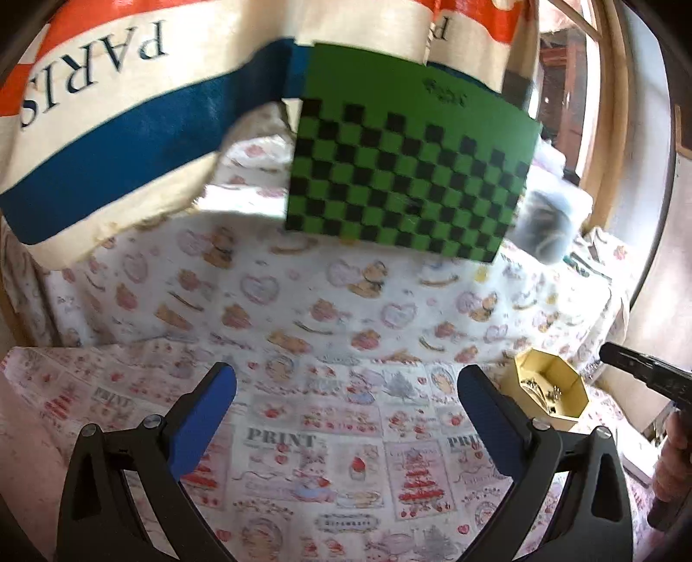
<question>How much distance separates the camera from the printed cloth near 303,454 in m? Roughly is fine. Return JSON.</question>
<answer>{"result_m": 0.17}</answer>
<question>How much distance separates the camera from point 408,145 in m? Roughly is fine. Return JSON.</question>
<answer>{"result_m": 0.15}</answer>
<question>How much distance separates the camera from point 517,238 in m? Roughly is fine. Return JSON.</question>
<answer>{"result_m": 0.28}</answer>
<question>How much distance separates the camera from point 202,356 in m? Roughly is fine. Return JSON.</question>
<answer>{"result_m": 0.23}</answer>
<question>How much distance separates the camera from point 243,429 in m? Roughly is fine. Return JSON.</question>
<answer>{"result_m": 0.18}</answer>
<question>How much distance separates the camera from point 150,403 in m? Roughly is fine. Return JSON.</question>
<answer>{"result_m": 0.17}</answer>
